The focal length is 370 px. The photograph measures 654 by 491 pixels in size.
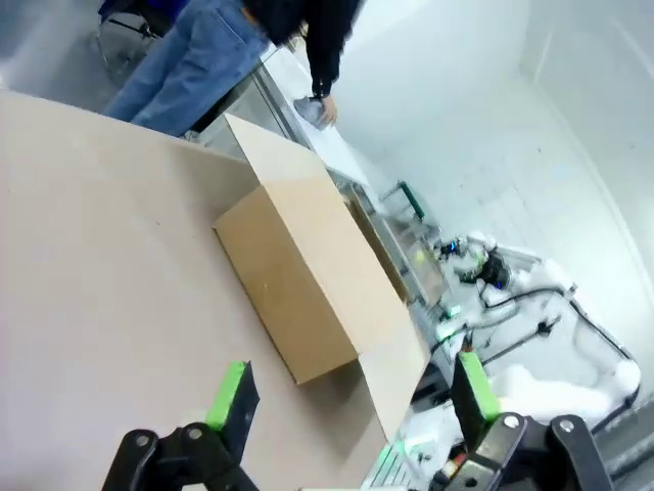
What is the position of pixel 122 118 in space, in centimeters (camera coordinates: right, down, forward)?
(-77.9, -50.5, 119.9)

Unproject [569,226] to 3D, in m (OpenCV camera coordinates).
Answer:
(2.175, -0.220, 2.828)

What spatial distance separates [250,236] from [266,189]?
6.6cm

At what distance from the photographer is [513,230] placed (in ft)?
10.024

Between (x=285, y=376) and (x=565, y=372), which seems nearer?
(x=285, y=376)

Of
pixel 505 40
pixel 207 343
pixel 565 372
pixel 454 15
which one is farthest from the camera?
pixel 565 372

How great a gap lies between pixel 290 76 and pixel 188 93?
0.644m

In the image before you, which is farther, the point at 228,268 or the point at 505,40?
the point at 505,40

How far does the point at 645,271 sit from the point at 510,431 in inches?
148.21

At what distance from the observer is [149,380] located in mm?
292

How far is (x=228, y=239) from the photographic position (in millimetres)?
497

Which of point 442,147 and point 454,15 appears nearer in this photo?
point 454,15

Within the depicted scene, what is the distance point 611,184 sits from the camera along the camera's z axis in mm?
2496

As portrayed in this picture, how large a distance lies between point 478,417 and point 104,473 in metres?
0.264

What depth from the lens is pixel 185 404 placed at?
310 mm

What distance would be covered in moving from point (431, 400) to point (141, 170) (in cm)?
203.9

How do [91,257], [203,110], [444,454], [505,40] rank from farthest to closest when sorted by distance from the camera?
[505,40], [203,110], [444,454], [91,257]

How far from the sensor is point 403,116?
286.0cm

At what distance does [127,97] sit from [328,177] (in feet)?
3.105

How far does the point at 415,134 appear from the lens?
3298 millimetres

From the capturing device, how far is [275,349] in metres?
0.476

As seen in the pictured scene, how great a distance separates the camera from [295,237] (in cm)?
46.3

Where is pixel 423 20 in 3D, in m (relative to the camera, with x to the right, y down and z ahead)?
(0.566, -1.348, 1.834)
